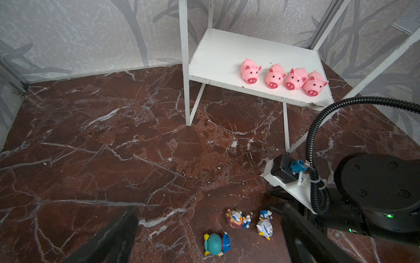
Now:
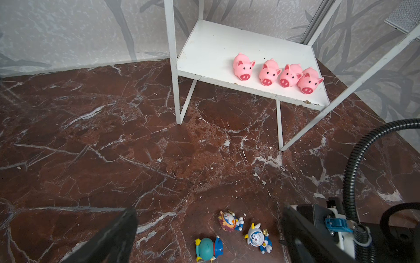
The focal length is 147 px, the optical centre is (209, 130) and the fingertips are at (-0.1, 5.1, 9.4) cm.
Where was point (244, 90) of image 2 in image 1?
[251, 93]
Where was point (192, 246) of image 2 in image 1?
[201, 241]
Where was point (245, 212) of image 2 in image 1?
[252, 211]
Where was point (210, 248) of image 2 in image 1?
[218, 243]
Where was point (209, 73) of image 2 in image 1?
[218, 77]
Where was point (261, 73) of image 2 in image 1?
[268, 77]
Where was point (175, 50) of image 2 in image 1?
[187, 57]
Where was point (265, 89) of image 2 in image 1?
[271, 92]
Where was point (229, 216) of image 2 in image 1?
[237, 213]
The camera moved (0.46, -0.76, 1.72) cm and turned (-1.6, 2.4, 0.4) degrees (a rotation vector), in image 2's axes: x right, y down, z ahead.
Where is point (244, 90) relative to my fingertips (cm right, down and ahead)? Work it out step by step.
Match in image 1: (251, 93)
Lens distortion: small
Without the rotation = (251, 93) rotated by (1.6, -2.4, -0.4) degrees = (244, 89)
Disparity in y = 89 - 90 = -1 px, too small to triangulate
Depth: about 27.0 cm
Right of the camera: about 6.5 cm
Down from the camera: about -6.9 cm
From the fingertips = (right, down, depth) - fingertips = (6.5, -6.9, 27.0) - (-0.1, 5.1, 9.4) = (6.6, -12.0, 17.6) cm
Between the fingers? no
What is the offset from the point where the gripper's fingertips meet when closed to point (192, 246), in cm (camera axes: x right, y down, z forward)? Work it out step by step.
Match in image 1: (201, 241)
Lens distortion: small
Without the rotation = (201, 241) rotated by (1.6, -2.4, -0.4) degrees = (196, 235)
Disparity in y = 235 - 246 = -11 px
Pixels from centre = 235 - 130 = 105 px
Depth = (focal length * move down - pixels from centre * move ahead) / disparity = (147 * (-0.76) - 105 * 1.72) / (-11) = (-111.72 - 180.6) / (-11) = -292.32 / (-11) = 26.6 cm
Right of the camera: about -3.1 cm
Down from the camera: about 19.5 cm
From the fingertips = (right, down, depth) - fingertips = (-3.1, 19.5, 26.6) - (-0.1, 5.1, 9.4) = (-3.0, 14.4, 17.2) cm
Between the fingers? no
